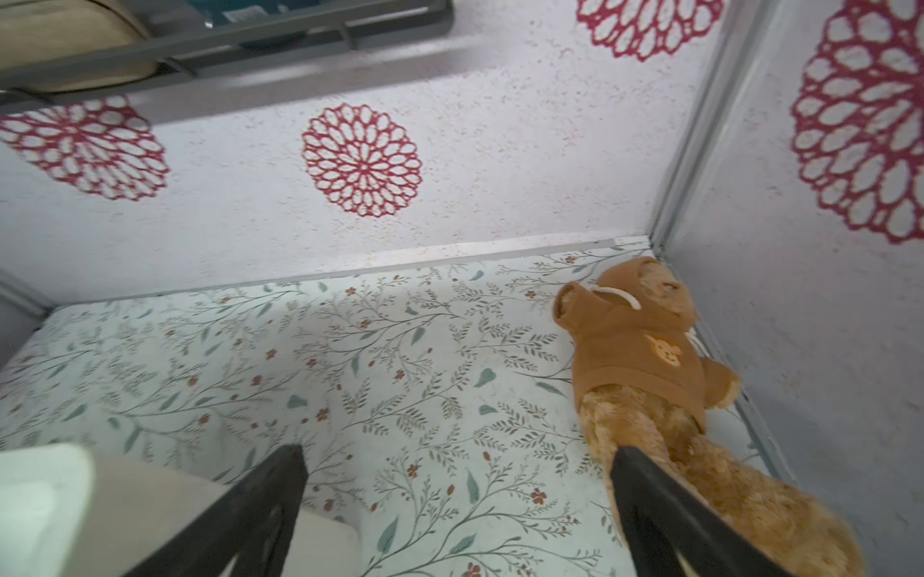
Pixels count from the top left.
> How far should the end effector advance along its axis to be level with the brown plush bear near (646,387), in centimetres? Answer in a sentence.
Measured along the approach axis, the fingertips are short of the brown plush bear near (646,387) by 16.2 centimetres.
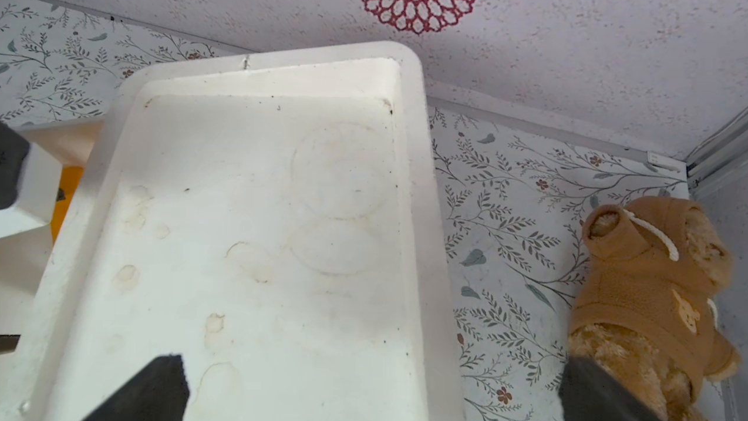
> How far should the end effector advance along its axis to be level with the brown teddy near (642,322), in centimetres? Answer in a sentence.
Measured along the approach axis, the fingertips are short of the brown teddy near (642,322) by 19.5 centimetres.
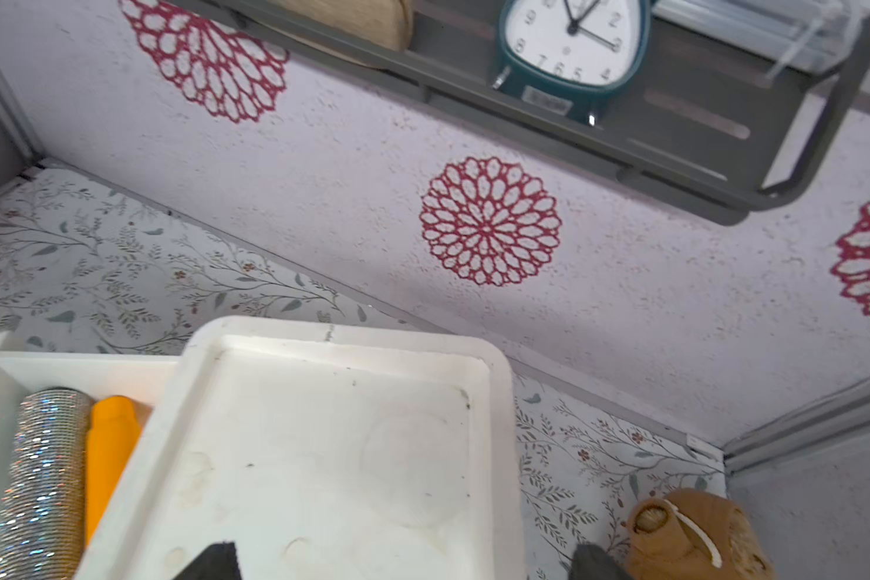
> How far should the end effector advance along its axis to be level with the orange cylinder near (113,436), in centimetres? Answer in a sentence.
Measured along the approach axis, the fingertips are short of the orange cylinder near (113,436) by 15.1 centimetres.
